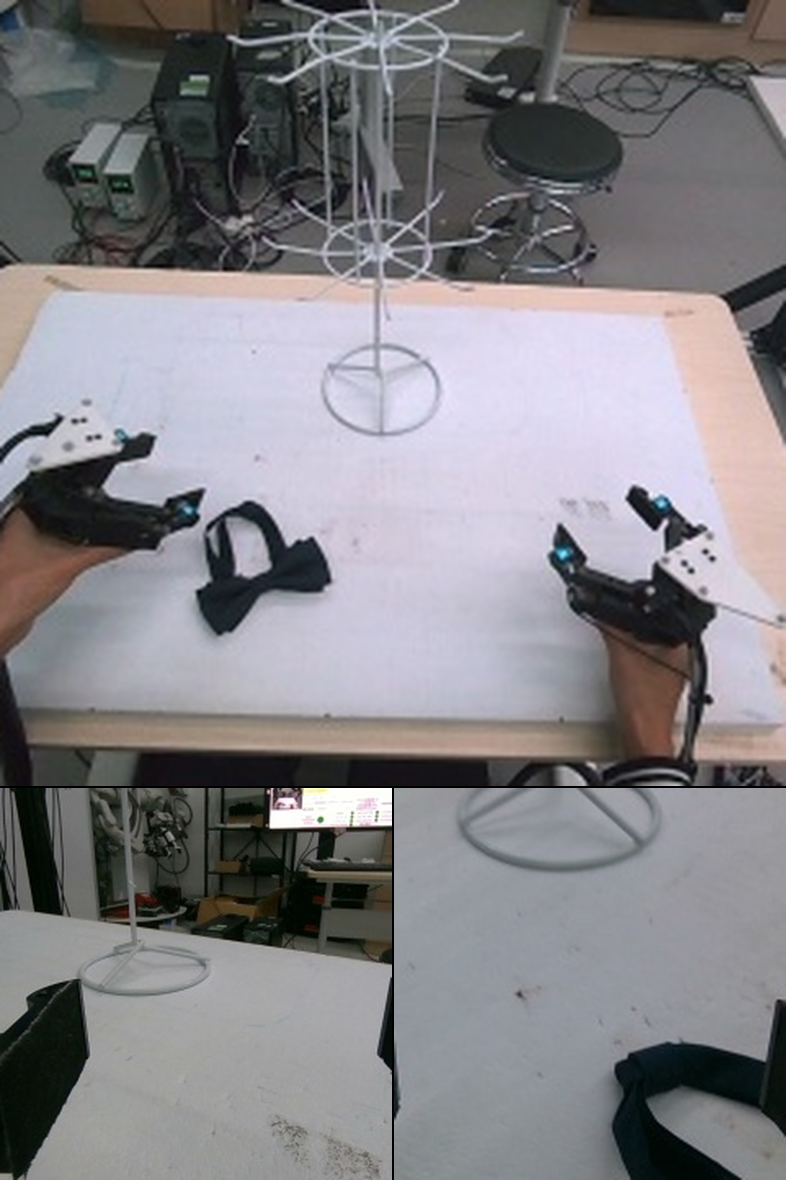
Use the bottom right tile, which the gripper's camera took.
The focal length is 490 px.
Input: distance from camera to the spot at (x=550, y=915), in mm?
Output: I'd estimate 267 mm.
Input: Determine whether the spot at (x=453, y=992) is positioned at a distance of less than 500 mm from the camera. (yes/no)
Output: yes
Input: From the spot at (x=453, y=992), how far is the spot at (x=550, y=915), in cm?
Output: About 7.3 cm.
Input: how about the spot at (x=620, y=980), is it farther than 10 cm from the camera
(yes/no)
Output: yes
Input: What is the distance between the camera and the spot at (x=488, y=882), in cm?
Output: Approximately 28.3 cm.
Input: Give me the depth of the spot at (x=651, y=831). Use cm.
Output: Approximately 32.3 cm.
